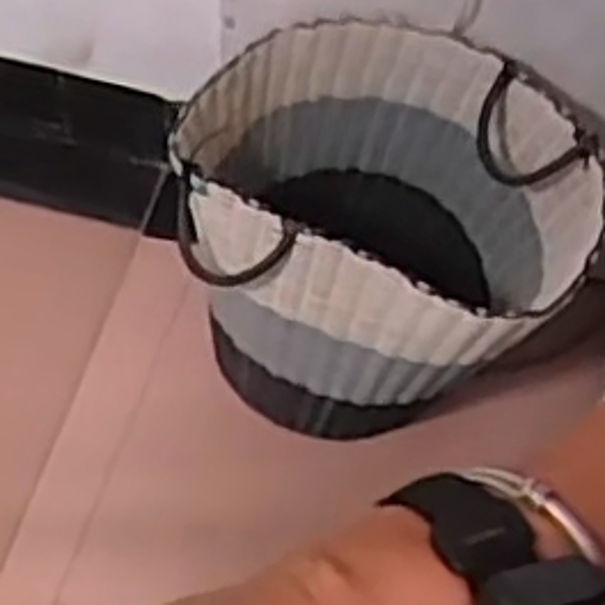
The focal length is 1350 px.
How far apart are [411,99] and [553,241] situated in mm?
212

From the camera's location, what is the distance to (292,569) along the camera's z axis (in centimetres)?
35.0

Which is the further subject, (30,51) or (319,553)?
(30,51)

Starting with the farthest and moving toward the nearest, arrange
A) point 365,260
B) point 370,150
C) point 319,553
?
point 370,150 > point 365,260 > point 319,553

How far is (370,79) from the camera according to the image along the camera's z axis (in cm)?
140.8

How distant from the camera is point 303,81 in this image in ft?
4.59

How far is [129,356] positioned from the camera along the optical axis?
64.17 inches

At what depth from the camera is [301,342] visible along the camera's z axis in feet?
4.45

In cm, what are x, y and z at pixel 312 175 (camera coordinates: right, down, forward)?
(1.1, -14.5, 153.9)

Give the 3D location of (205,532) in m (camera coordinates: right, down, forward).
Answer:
(-0.101, 0.237, 1.399)

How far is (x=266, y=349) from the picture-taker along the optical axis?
1.39m

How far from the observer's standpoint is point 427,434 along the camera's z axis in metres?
1.48

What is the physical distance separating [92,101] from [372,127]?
361 millimetres

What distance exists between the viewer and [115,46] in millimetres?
1552

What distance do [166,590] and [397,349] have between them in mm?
347

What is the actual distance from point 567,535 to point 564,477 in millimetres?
20

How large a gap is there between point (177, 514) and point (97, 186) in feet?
1.81

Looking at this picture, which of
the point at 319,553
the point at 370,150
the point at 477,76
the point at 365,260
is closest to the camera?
the point at 319,553

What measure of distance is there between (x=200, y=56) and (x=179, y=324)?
1.056 feet

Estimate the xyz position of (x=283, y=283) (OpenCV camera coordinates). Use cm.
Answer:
(-1.9, -1.8, 125.9)

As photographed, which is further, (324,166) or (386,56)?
(324,166)

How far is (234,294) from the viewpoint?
1.34 meters

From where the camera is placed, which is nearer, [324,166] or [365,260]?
[365,260]
